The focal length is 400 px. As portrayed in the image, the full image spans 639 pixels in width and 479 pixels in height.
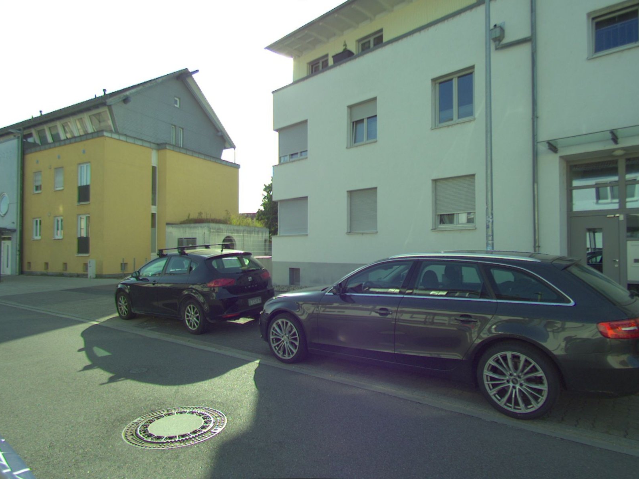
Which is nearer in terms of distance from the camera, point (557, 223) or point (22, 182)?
point (557, 223)

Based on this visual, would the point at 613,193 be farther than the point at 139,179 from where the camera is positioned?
No

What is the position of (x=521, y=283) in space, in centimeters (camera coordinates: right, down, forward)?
(197, 42, 398)

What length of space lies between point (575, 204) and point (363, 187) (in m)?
5.64

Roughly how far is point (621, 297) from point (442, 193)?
785 cm

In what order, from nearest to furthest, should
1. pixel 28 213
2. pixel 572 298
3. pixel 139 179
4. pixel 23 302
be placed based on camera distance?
pixel 572 298
pixel 23 302
pixel 139 179
pixel 28 213

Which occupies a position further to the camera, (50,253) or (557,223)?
(50,253)

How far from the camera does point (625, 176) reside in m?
10.4

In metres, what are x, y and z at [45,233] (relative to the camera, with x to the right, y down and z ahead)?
(-16.39, -0.37, 23.25)

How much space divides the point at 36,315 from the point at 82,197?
14428mm

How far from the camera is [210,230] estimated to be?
71.5 ft

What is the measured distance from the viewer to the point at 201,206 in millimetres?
26069

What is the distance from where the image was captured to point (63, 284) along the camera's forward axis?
1712 centimetres

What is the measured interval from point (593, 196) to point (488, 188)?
137 inches

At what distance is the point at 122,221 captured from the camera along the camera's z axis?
21.7 m

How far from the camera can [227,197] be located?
2833cm

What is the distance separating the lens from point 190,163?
2524cm

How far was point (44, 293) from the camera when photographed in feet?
45.5

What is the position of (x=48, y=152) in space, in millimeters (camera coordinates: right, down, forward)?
(-16239, -5053, 23248)

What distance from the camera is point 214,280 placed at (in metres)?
6.85

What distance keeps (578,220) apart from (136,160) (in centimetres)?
2144

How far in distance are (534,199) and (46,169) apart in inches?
1009

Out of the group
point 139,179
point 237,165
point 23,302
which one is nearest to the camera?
point 23,302
